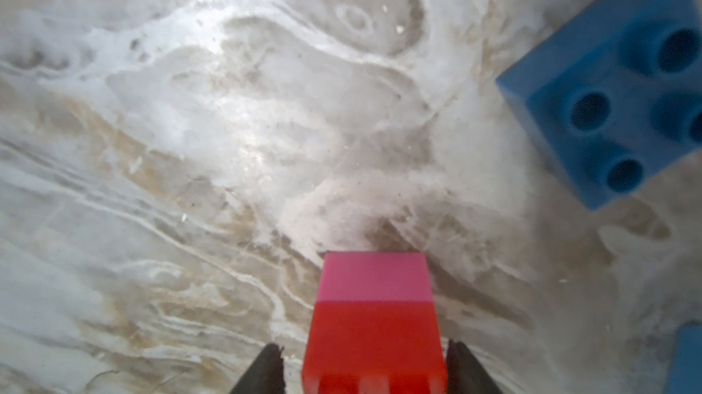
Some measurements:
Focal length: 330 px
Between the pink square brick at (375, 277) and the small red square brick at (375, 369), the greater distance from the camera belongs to the pink square brick.
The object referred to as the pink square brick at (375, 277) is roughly 3 cm long.
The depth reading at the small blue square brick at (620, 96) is 7 cm.
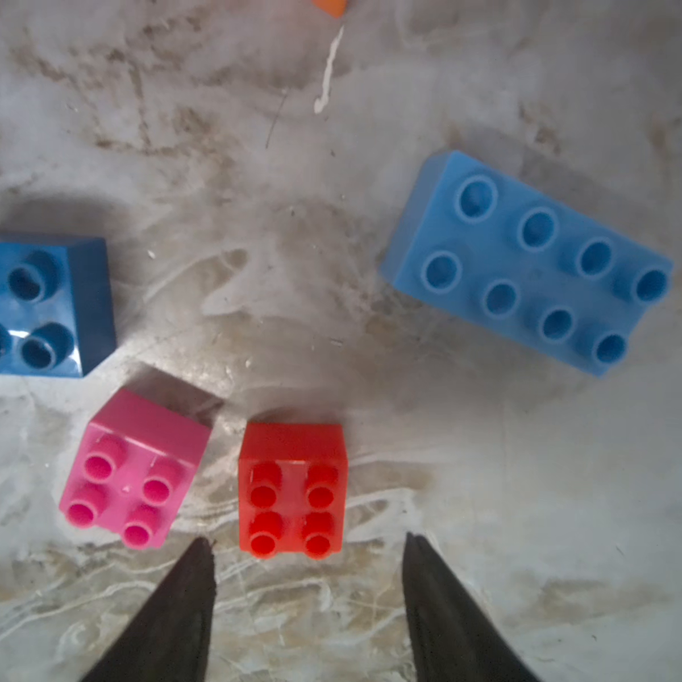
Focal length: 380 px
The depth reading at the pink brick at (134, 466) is 11 cm.
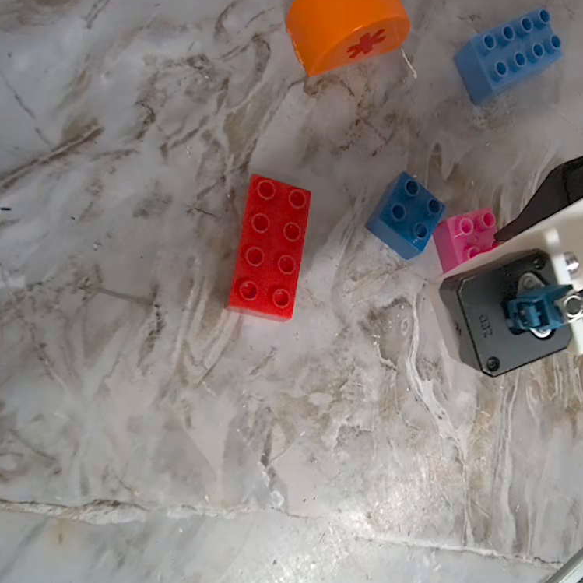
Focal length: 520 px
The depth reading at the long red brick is 26 cm.
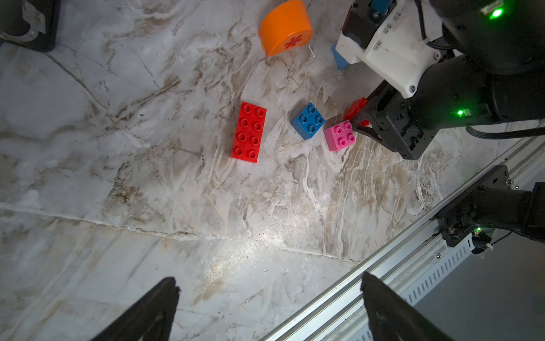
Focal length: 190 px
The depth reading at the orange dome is 22 cm.
